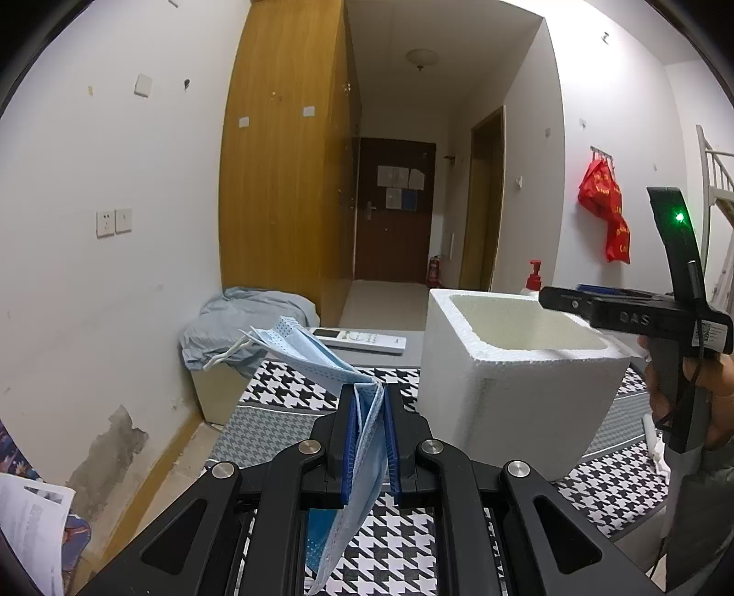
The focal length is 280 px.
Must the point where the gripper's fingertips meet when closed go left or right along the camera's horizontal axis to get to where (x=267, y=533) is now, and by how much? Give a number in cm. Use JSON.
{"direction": "left", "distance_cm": 2.0}

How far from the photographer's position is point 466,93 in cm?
231.5

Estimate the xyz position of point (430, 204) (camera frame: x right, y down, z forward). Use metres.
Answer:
(0.864, -1.596, 3.638)

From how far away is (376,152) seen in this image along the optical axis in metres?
3.392

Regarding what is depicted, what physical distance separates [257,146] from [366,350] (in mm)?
1304

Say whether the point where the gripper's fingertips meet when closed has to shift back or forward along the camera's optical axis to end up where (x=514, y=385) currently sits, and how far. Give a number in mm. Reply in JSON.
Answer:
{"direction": "forward", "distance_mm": 46}

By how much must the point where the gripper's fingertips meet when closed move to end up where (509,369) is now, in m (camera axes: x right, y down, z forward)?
(0.095, -0.001, 0.041)

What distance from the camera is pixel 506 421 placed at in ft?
0.619

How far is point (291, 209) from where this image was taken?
4.327 feet

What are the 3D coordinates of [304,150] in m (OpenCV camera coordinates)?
(-0.322, -0.846, 1.203)

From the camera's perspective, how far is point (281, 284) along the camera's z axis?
1.473 m

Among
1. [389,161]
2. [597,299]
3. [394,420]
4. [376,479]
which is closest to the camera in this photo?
[394,420]

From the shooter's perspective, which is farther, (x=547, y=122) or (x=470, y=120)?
(x=470, y=120)

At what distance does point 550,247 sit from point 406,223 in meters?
2.643

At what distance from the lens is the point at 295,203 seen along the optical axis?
1307 millimetres

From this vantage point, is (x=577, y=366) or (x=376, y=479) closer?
(x=376, y=479)

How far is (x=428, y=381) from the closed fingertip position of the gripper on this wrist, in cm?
19.0

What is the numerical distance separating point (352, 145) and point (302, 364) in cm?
288.8

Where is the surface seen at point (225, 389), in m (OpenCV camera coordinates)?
(-0.634, 0.311, 1.105)

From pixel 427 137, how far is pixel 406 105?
0.561 metres

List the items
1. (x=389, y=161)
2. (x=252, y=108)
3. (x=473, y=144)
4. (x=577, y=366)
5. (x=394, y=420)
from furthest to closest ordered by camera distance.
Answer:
(x=389, y=161) > (x=473, y=144) > (x=252, y=108) > (x=577, y=366) > (x=394, y=420)

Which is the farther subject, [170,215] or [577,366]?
[170,215]

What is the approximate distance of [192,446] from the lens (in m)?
1.060

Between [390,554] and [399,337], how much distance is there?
0.402 meters

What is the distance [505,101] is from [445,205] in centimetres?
200.5

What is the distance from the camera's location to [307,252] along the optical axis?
55.31 inches

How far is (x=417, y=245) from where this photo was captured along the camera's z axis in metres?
3.864
